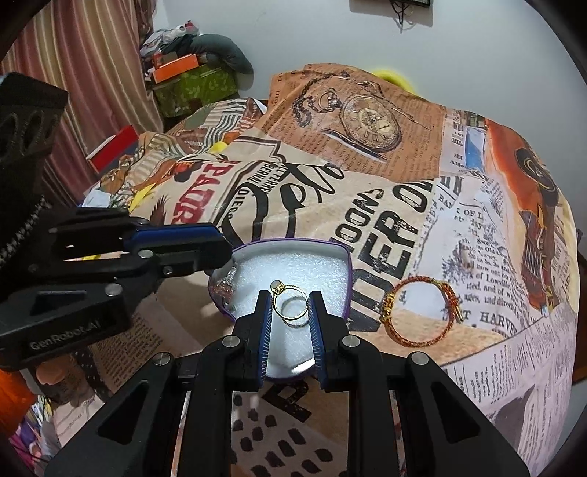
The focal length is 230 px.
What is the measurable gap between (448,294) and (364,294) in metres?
0.072

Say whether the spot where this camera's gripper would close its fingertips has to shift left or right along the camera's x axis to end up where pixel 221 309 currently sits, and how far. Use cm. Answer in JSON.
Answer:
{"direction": "left", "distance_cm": 4.6}

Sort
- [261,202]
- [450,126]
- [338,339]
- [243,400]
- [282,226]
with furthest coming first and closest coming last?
[450,126] > [261,202] > [282,226] > [243,400] > [338,339]

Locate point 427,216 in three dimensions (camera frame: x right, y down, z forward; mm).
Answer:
(143, -27, 196)

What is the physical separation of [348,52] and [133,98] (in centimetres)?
143.3

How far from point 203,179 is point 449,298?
0.898 ft

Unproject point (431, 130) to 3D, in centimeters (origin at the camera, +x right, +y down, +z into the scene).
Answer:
(32.7, -25.2, 38.8)

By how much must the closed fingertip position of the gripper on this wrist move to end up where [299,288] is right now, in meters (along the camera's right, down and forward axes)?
(0.008, -0.005, 0.024)

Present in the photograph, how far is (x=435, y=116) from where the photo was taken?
41.5cm

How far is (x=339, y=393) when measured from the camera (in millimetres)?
113

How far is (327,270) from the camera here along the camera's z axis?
154mm

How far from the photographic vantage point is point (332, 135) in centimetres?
36.0

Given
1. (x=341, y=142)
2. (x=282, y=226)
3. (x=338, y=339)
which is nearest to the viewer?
(x=338, y=339)

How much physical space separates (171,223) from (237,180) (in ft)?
0.281

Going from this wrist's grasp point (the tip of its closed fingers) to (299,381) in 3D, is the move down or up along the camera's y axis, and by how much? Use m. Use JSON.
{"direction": "down", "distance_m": 0.058}

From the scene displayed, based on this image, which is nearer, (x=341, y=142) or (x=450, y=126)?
(x=341, y=142)

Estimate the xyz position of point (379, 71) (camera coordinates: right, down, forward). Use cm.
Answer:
(49.0, -90.1, 86.5)

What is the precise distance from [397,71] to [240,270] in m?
1.258

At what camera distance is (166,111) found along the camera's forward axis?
1264 mm

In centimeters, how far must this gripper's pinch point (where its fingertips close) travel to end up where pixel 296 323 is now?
1.9

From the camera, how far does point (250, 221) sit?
20.6cm

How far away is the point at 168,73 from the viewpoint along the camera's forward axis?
3.034 ft

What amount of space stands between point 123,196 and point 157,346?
24.38 inches

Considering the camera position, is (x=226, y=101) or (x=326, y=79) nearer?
(x=326, y=79)

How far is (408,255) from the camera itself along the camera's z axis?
0.171 meters

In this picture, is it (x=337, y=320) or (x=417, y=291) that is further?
(x=417, y=291)

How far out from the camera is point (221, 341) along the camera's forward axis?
0.077 meters
